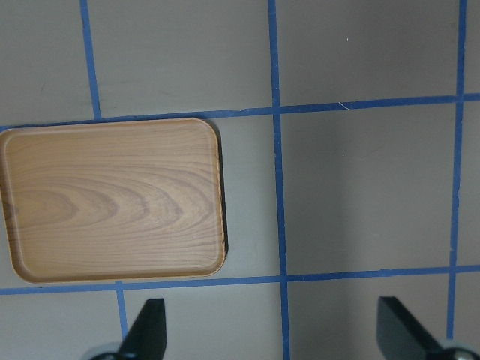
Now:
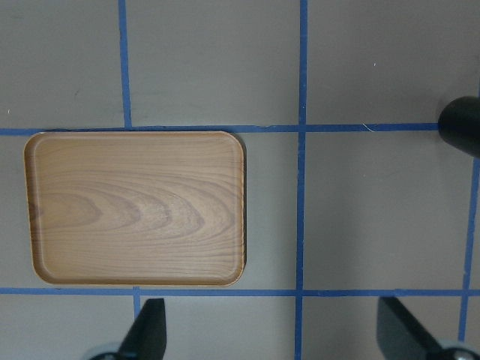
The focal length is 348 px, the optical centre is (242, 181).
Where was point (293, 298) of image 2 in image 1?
[278, 284]
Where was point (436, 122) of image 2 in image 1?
[414, 96]
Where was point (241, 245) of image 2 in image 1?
[221, 233]
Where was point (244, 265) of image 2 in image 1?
[225, 253]
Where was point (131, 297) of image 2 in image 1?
[114, 291]
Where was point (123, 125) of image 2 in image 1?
[92, 117]
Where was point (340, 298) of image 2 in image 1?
[325, 282]
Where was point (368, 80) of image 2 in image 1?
[342, 56]
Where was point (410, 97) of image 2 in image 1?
[386, 72]
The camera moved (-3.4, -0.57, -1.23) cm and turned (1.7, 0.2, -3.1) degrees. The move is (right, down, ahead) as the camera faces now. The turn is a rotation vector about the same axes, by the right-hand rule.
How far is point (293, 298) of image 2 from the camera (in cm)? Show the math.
In image 1: (278, 284)
Lens distortion: small
Without the rotation = (278, 284) rotated by (-1.7, -0.2, 3.1) degrees = (271, 297)
Disparity in x = 271 - 293 = -22 px
Pixels from centre = 271 - 242 = 29 px
Depth = (focal length × move right - pixels from centre × move ahead) / disparity = (348 × (-3.4) - 29 × (-1.23)) / (-22) = (-1183.2 - (-35.67)) / (-22) = -1147.53 / (-22) = 52.2 cm
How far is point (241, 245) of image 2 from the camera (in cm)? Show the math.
In image 1: (221, 233)
Lens distortion: small
Without the rotation = (221, 233) rotated by (-1.7, -0.2, 3.1) degrees = (217, 242)
Disparity in x = 217 - 241 = -24 px
Pixels from centre = 217 - 242 = -25 px
Depth = (focal length × move right - pixels from centre × move ahead) / disparity = (348 × (-3.4) - (-25) × (-1.23)) / (-24) = (-1183.2 - 30.75) / (-24) = -1213.95 / (-24) = 50.6 cm
